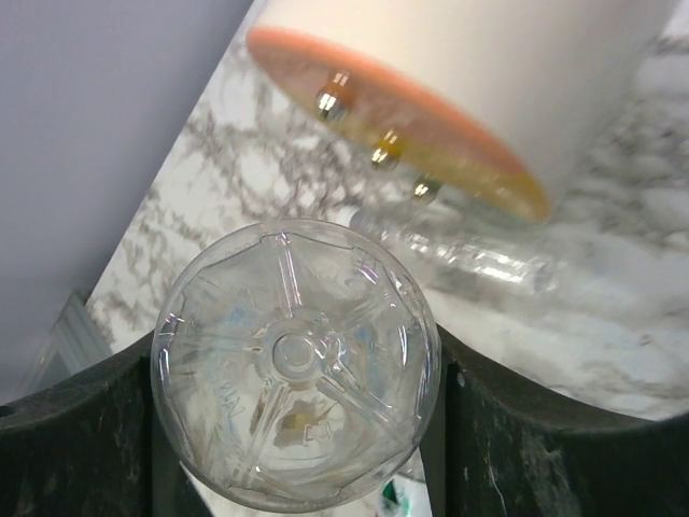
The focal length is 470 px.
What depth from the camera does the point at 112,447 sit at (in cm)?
8.1

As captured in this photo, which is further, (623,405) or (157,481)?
(623,405)

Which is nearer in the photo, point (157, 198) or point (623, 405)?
point (623, 405)

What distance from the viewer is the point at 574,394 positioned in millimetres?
368

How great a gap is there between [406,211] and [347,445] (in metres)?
0.392

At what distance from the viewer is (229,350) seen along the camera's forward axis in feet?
0.340

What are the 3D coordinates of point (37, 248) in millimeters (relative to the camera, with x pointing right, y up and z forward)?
(-474, 16, 692)

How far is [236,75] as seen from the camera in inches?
26.38

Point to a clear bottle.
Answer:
(455, 253)

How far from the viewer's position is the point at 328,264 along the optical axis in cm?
11.0

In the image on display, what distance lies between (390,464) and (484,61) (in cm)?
18.6

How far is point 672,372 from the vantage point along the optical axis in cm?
34.0

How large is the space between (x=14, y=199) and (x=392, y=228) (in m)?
0.542

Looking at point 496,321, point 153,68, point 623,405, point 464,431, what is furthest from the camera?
point 153,68

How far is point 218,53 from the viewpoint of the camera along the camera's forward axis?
28.97 inches

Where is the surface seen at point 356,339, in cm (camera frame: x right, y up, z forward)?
(0.3, -1.8, 10.6)

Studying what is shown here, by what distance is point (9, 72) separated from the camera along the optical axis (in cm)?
56.1

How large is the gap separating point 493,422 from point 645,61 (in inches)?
17.02
